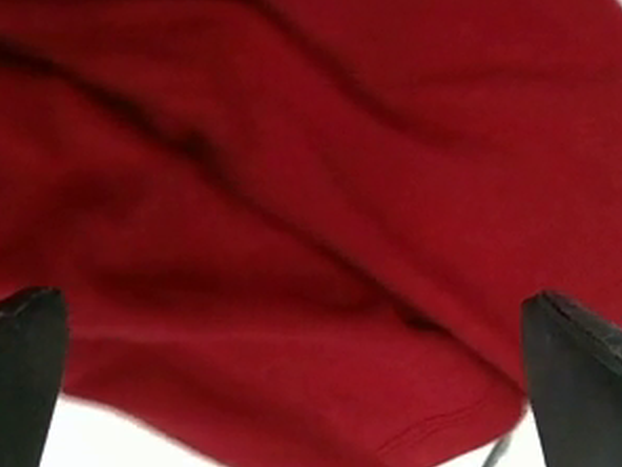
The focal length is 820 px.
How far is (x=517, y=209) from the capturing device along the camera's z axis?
0.261 meters

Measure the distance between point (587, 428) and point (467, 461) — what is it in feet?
0.892

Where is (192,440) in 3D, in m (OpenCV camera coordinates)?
(-0.041, 0.071, 0.288)

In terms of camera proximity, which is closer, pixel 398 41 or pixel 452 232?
pixel 398 41

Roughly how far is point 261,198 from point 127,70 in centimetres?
5.1

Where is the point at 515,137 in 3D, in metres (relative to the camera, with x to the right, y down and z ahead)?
(0.062, -0.029, 0.247)

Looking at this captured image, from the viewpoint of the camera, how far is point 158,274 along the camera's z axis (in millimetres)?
238

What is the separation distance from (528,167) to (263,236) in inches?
3.38

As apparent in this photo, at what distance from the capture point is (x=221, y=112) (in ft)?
0.695

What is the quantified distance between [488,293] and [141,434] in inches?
5.16

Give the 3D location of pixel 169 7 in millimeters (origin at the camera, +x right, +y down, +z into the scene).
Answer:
(-34, -54, 193)

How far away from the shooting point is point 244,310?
25.7 cm

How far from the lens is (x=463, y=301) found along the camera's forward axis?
0.272 meters

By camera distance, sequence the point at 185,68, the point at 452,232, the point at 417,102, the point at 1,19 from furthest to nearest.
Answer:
the point at 452,232 > the point at 417,102 > the point at 185,68 > the point at 1,19

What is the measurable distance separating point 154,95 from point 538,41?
0.109 metres

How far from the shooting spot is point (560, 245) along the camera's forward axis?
27.6 centimetres

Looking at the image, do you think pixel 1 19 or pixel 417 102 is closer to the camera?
pixel 1 19

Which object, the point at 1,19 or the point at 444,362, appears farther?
the point at 444,362

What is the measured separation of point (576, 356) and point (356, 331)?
0.159 m

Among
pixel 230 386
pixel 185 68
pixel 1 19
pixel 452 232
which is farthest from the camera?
pixel 230 386

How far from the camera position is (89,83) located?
0.200 metres

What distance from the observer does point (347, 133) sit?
0.734 feet

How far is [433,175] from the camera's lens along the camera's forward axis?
24.2 cm
